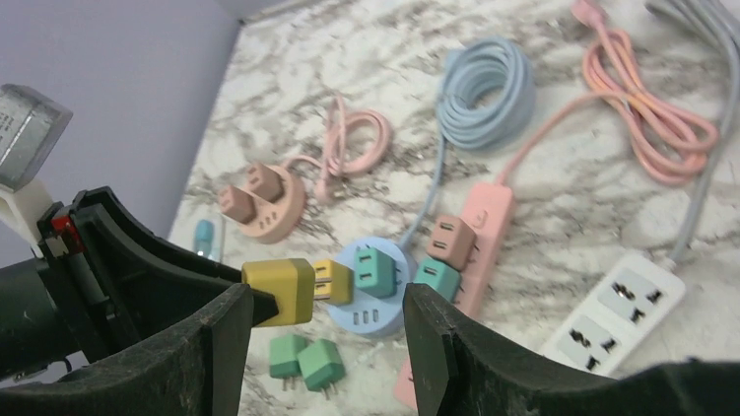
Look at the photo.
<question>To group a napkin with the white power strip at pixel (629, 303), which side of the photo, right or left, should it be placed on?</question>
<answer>Right.</answer>
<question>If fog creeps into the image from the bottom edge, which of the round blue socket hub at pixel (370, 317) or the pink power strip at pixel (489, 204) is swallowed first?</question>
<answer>The round blue socket hub.</answer>
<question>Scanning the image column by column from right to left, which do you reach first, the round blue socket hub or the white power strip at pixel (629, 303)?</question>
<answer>The white power strip.</answer>
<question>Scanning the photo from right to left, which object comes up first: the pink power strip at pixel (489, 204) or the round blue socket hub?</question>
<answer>The pink power strip.</answer>
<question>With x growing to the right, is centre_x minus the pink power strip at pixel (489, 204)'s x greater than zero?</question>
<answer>No.</answer>
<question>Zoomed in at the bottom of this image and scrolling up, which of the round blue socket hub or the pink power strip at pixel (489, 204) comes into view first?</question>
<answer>The round blue socket hub.</answer>
